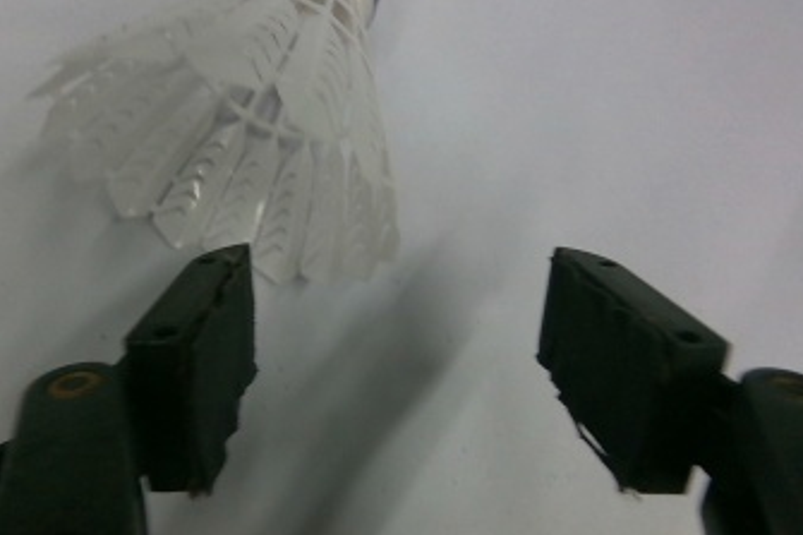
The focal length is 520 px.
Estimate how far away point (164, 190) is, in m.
0.12
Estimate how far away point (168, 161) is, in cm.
11.6
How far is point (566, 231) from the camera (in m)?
0.13
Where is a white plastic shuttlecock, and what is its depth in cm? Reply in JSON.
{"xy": [212, 113], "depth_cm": 11.9}
